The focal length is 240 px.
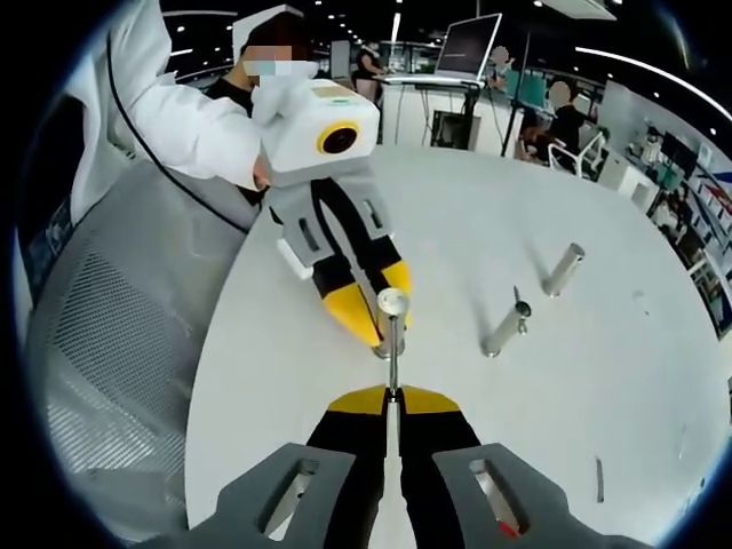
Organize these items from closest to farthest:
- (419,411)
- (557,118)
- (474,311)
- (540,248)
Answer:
(419,411)
(474,311)
(540,248)
(557,118)

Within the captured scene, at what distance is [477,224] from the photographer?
30.2 cm

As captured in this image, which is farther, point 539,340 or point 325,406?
point 539,340

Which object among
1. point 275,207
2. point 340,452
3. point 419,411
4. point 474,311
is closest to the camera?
point 340,452

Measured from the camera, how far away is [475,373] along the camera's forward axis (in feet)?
0.572

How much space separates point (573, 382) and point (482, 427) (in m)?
0.108

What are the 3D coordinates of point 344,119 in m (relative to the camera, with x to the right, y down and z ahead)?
(-0.020, -0.089, 0.113)

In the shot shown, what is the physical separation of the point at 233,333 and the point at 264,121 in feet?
0.588

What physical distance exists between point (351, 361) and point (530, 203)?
0.394 metres

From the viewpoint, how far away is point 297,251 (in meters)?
0.148

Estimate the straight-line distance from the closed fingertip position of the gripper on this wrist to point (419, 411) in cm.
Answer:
4.5

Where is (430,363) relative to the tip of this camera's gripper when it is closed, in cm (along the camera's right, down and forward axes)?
(3.5, 0.5, 5.6)

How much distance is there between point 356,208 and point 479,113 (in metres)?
2.066

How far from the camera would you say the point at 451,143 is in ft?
7.251

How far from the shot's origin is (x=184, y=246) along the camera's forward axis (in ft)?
0.697

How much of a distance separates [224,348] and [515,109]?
6.473 ft

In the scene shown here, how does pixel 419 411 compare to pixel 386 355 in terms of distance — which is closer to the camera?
pixel 419 411

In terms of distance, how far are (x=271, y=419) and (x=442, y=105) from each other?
2073mm

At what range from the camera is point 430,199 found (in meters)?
0.337

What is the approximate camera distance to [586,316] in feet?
0.675

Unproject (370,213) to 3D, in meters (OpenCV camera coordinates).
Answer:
(-0.008, -0.049, 0.177)

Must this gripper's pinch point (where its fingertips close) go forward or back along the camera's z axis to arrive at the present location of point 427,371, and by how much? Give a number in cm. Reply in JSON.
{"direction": "forward", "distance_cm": 5.2}

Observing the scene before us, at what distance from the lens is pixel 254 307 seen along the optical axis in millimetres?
211

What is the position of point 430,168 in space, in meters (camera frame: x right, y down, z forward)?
(0.092, -0.207, 0.413)

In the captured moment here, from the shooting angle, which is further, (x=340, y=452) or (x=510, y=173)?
(x=510, y=173)

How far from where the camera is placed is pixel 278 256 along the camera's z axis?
256 millimetres

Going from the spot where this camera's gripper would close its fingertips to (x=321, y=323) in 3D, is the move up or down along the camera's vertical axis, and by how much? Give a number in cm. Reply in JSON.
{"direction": "up", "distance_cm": 2.4}
